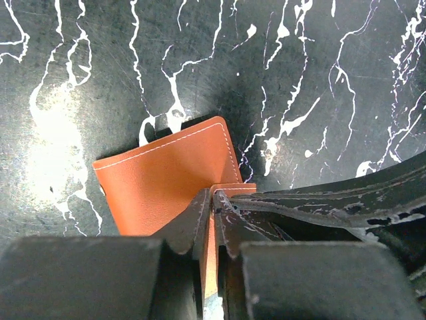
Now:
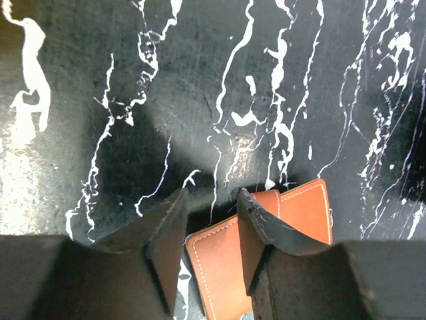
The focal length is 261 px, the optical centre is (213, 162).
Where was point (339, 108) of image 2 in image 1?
out of view
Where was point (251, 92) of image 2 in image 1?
out of view
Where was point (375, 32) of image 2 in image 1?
out of view
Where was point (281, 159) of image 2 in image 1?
[299, 4]
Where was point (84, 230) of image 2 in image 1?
[73, 13]
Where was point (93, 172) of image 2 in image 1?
out of view
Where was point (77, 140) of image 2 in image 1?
out of view
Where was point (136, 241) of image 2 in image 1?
on the gripper
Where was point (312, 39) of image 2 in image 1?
out of view
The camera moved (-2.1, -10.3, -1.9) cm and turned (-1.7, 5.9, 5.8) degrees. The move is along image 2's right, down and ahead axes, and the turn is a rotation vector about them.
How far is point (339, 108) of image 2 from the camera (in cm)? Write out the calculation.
Match in image 1: out of view, so can't triangulate
Depth ≈ 18.9 cm
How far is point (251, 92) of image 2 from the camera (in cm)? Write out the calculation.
Match in image 1: out of view, so can't triangulate
Depth ≈ 15.6 cm
